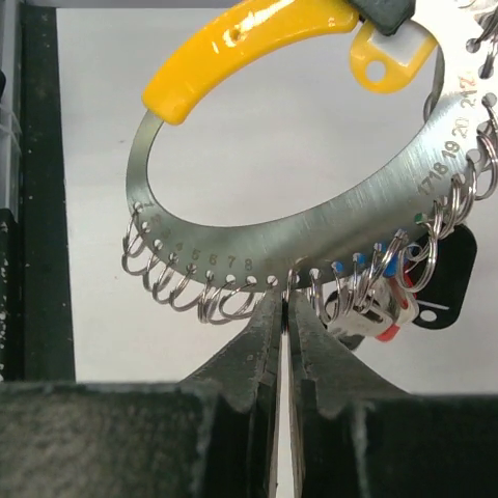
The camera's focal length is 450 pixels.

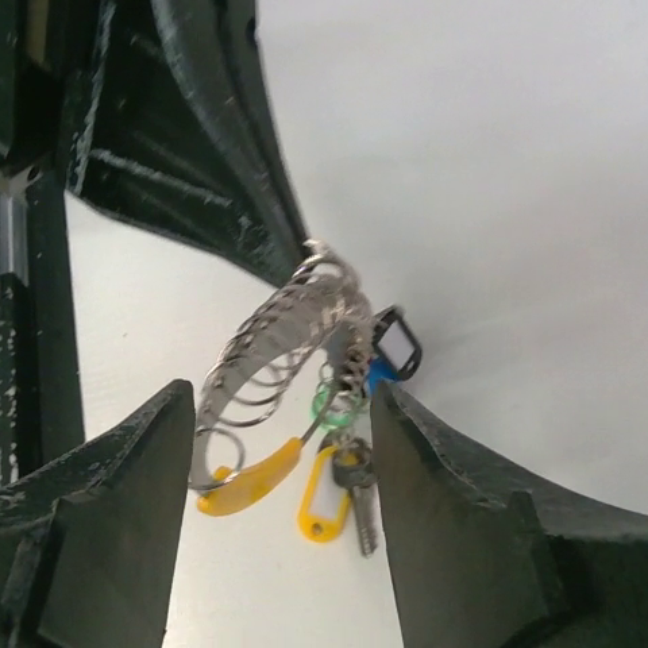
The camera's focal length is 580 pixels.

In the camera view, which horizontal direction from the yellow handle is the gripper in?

right

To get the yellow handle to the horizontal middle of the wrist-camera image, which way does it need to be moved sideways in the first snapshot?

left

